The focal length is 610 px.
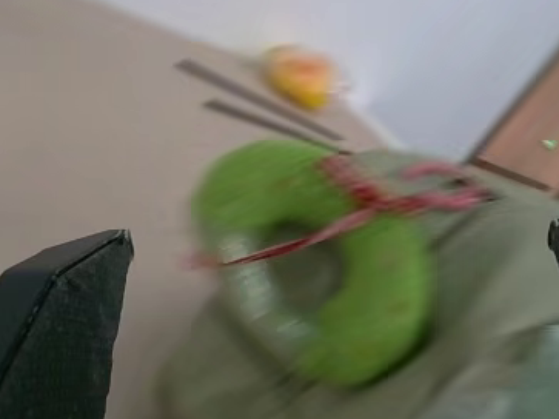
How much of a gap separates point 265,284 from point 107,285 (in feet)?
0.30

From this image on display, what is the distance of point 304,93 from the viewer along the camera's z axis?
0.77 meters

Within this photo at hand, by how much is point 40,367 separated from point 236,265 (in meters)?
0.12

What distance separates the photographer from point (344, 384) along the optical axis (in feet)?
0.55

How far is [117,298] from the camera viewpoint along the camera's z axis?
0.327 ft

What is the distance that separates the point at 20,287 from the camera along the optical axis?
0.07 m

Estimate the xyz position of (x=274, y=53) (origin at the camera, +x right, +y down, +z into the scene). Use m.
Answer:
(-0.006, -0.201, 0.784)

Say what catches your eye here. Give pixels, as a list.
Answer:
- lime-green keychain [316, 262]

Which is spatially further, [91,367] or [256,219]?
[256,219]

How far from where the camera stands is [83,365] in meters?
0.08

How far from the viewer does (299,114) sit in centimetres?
75.5

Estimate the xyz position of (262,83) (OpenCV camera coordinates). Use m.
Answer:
(-0.021, -0.160, 0.776)

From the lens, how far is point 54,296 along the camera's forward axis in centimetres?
7.3

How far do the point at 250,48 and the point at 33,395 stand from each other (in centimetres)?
76.8

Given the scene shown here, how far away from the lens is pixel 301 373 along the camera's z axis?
6.97 inches

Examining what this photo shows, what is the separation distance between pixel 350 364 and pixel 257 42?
2.259 ft
